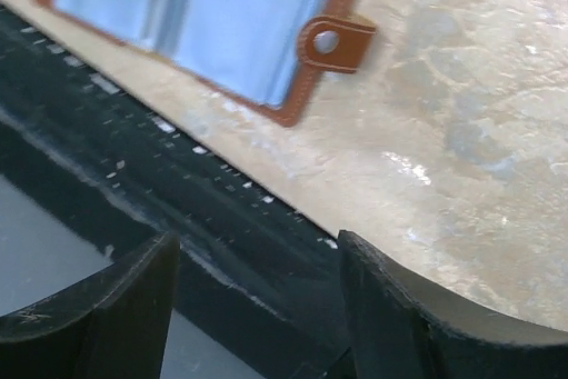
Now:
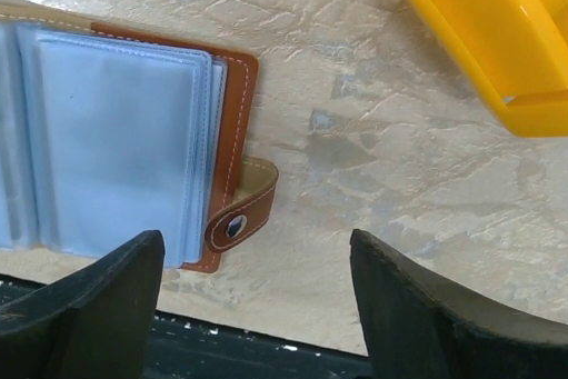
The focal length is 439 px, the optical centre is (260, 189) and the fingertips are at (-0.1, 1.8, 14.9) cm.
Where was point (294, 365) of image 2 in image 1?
[329, 266]
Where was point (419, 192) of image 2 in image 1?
[509, 94]
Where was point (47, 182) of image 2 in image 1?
out of view
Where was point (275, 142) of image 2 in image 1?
[383, 4]
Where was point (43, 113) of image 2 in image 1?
out of view
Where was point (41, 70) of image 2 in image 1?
out of view
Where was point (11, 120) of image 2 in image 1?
out of view
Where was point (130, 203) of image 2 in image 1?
[242, 33]
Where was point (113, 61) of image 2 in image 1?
out of view
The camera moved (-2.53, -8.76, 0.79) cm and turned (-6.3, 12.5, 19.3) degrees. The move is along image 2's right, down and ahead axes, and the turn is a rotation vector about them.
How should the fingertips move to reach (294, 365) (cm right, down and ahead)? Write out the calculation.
In image 1: (329, 266)
Lens distortion: small
With the camera's turn undone = (329, 266) rotated by (6.3, -12.5, -19.3) degrees = (247, 206)
Disparity in y = 206 - 365 = -159 px
Pixels from centre = 206 - 189 = 17 px
Depth = (focal length * move down - pixels from centre * move ahead) / disparity = (439 * (-8.76) - 17 * 0.79) / (-159) = (-3845.64 - 13.43) / (-159) = -3859.07 / (-159) = 24.3 cm
Right of the camera = (x - centre x) * depth / focal length = (294 - 260) * 24.3 / 439 = 1.9 cm
Down from the camera = (y - centre y) * depth / focal length = (365 - 189) * 24.3 / 439 = 9.7 cm
From the fingertips = (right, down, depth) - fingertips = (1.9, 9.7, 24.3) - (-0.1, 1.8, 14.9) = (2.0, 7.9, 9.4) cm
If I closed now, would that point be between the fingertips? no
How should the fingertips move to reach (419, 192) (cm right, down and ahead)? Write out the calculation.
In image 1: (509, 94)
Lens distortion: small
With the camera's turn undone = (509, 94) rotated by (6.3, -12.5, -19.3) degrees = (354, -6)
Disparity in y = -6 - 192 = -198 px
Pixels from centre = -6 - 189 = -195 px
Depth = (focal length * move down - pixels from centre * move ahead) / disparity = (439 * (-8.76) - (-195) * 0.79) / (-198) = (-3845.64 - (-154.05)) / (-198) = -3691.59 / (-198) = 18.6 cm
Right of the camera = (x - centre x) * depth / focal length = (419 - 260) * 18.6 / 439 = 6.7 cm
Down from the camera = (y - centre y) * depth / focal length = (192 - 189) * 18.6 / 439 = 0.1 cm
From the fingertips = (right, down, depth) - fingertips = (6.7, 0.1, 18.6) - (-0.1, 1.8, 14.9) = (6.8, -1.7, 3.7) cm
If I closed now, would that point be between the fingertips? no
